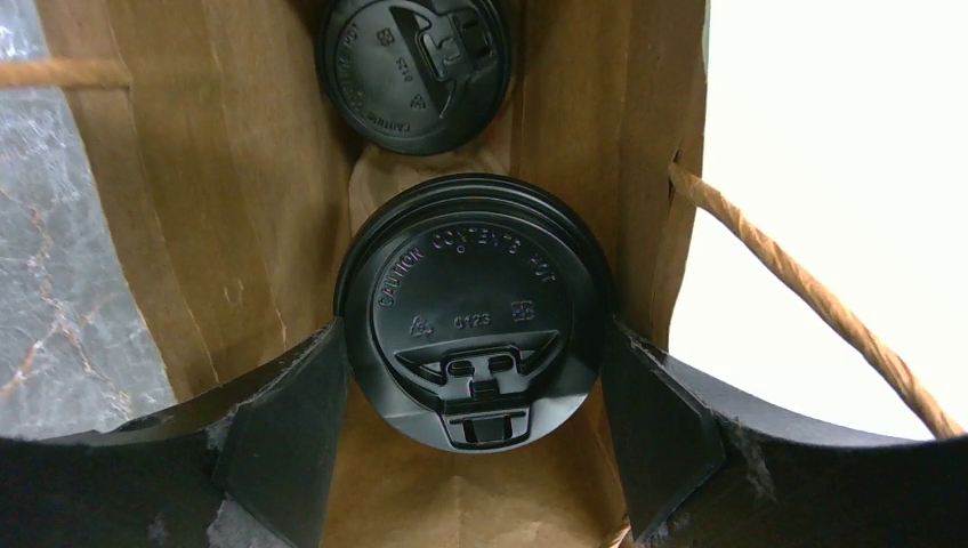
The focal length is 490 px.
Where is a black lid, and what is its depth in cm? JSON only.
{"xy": [475, 299], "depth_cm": 14.2}
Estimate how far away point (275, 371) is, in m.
0.101
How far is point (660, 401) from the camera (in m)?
0.098
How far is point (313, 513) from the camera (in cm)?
11.1
